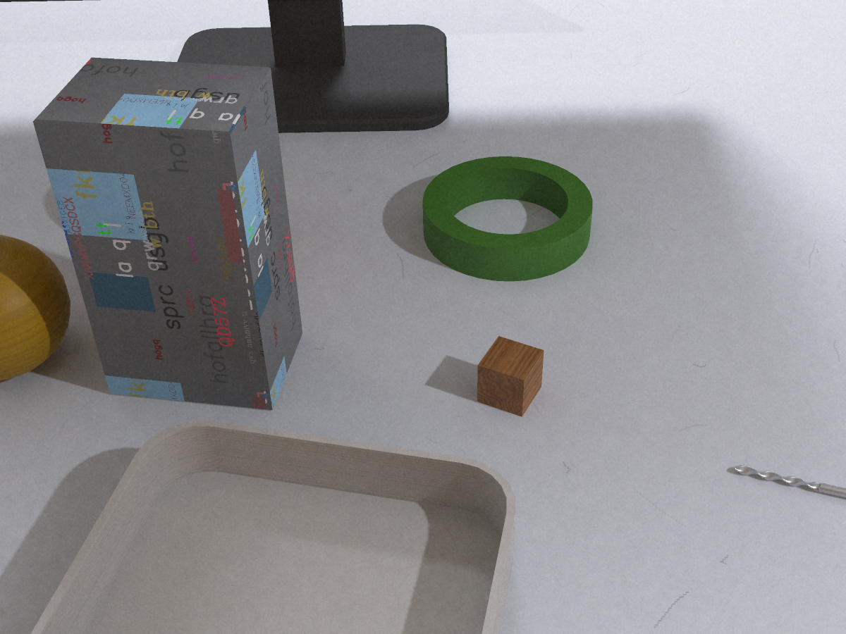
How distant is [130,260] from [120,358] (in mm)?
67

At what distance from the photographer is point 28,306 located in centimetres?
54.2

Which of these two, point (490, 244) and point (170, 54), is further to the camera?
point (170, 54)

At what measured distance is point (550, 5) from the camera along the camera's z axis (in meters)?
0.96

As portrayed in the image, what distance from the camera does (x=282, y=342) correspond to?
562mm

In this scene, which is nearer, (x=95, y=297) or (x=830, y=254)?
(x=95, y=297)

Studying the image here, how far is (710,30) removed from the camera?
0.91 meters

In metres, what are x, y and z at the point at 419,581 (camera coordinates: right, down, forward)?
(-0.001, 0.116, 0.465)

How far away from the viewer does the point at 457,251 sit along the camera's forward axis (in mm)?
637

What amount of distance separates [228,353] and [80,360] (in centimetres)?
10.9

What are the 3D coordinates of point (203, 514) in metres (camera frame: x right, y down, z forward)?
(-0.103, 0.093, 0.498)

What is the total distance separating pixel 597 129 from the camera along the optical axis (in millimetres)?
778

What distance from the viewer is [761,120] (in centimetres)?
78.4

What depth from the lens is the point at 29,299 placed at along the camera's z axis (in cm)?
54.3

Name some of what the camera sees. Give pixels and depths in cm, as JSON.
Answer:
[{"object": "box", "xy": [178, 226], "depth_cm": 48.8}, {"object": "monitor", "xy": [335, 67], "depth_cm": 84.4}]

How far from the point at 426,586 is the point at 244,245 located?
174 mm

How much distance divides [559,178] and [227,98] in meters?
0.27

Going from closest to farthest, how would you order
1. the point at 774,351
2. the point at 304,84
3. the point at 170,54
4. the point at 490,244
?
the point at 774,351 < the point at 490,244 < the point at 304,84 < the point at 170,54
